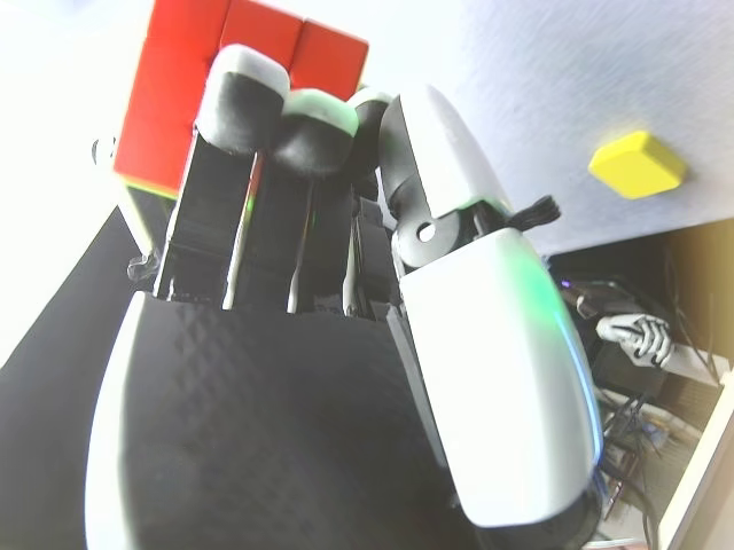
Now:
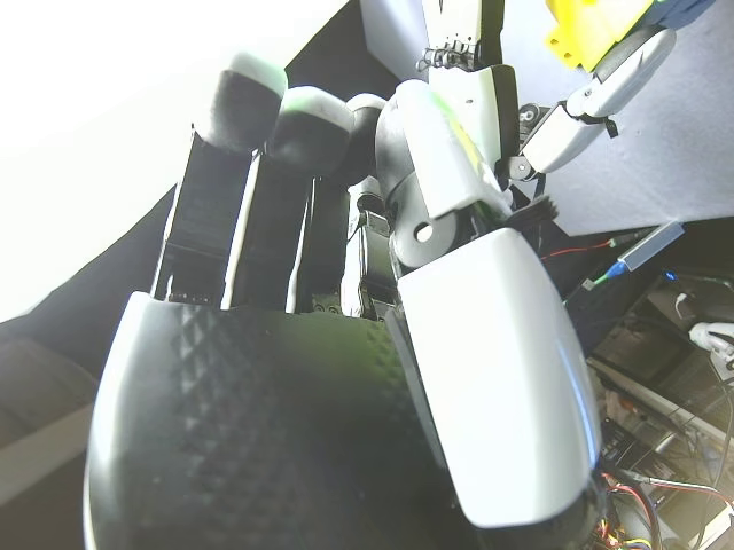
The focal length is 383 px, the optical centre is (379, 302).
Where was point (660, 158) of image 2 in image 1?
[516, 208]
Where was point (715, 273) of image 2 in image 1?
[603, 276]
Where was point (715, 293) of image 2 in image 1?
[607, 291]
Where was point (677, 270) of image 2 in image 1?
[571, 279]
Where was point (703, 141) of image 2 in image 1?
[546, 192]
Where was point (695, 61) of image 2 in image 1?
[515, 132]
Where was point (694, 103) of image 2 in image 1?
[527, 164]
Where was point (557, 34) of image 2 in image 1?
hidden
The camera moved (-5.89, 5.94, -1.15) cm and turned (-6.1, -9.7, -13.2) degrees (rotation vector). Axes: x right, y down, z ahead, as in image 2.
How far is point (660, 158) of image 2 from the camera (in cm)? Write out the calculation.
Same point in image 1: (516, 208)
Lens distortion: too large to triangulate
Estimated depth ≈ 47.9 cm
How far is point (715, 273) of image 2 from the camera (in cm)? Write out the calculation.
Same point in image 1: (603, 276)
Lens distortion: too large to triangulate
Estimated depth ≈ 98.0 cm
